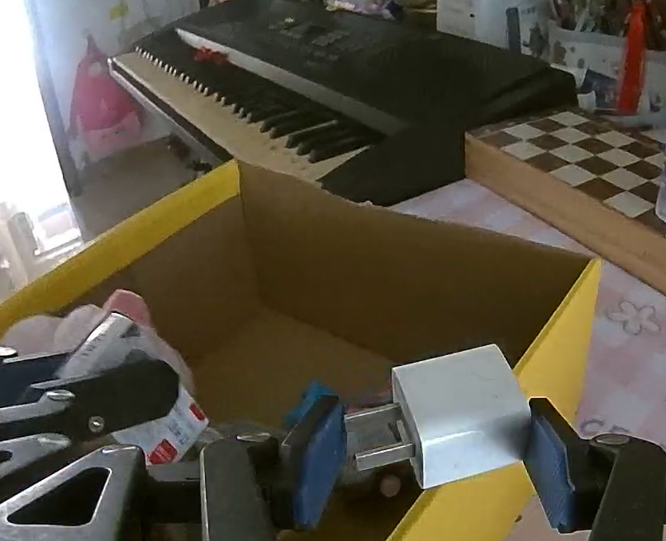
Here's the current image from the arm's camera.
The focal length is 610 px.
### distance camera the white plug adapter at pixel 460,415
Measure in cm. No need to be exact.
13

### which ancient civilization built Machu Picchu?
The Inca

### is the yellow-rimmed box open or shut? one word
Open

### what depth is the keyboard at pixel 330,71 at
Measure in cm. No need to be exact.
78

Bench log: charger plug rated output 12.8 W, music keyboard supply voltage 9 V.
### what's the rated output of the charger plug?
12.8 W

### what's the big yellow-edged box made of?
It looks like it's made of cardboard.

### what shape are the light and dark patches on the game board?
Squares

